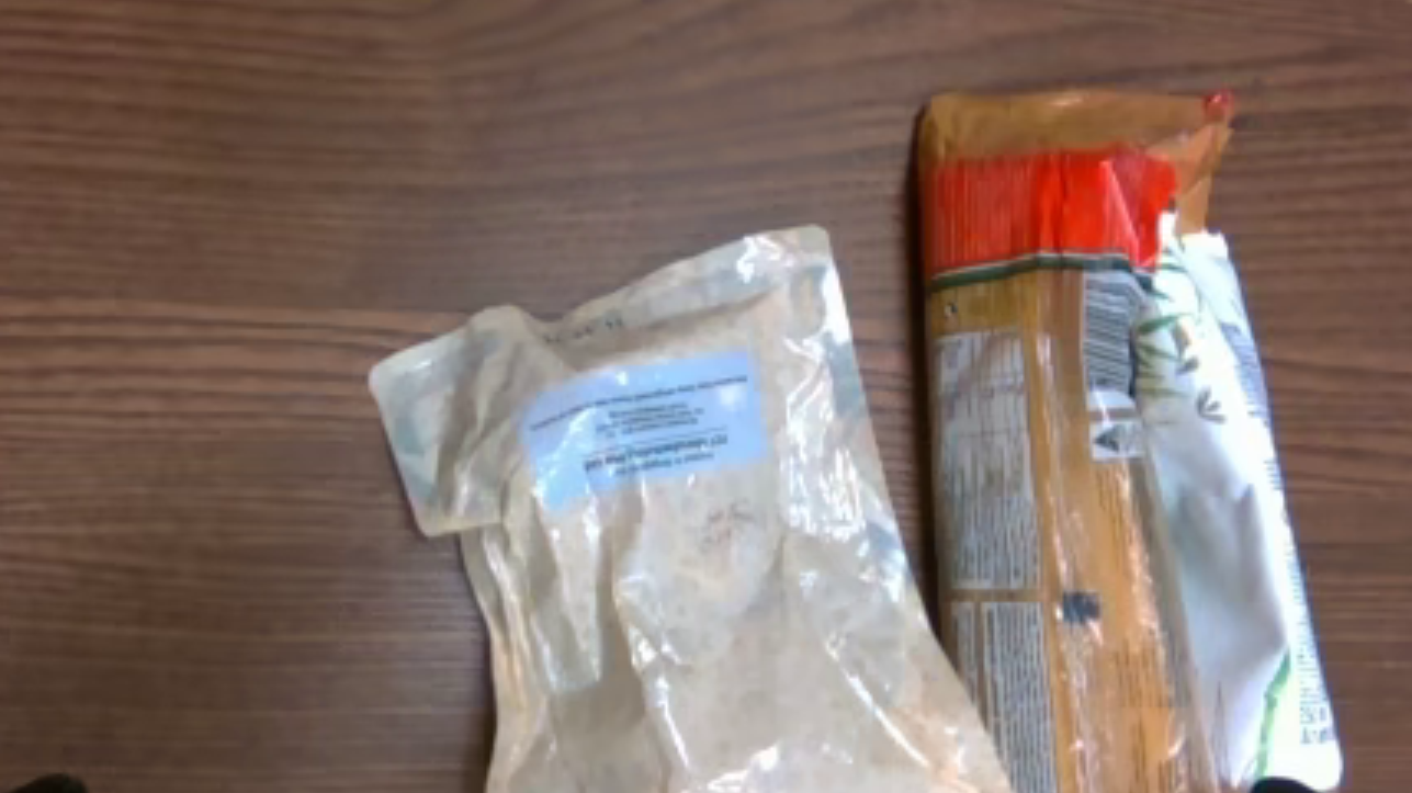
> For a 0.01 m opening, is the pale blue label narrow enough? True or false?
false
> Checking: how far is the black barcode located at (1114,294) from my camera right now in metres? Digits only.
0.310
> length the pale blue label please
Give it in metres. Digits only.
0.072
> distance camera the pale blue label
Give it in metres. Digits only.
0.306
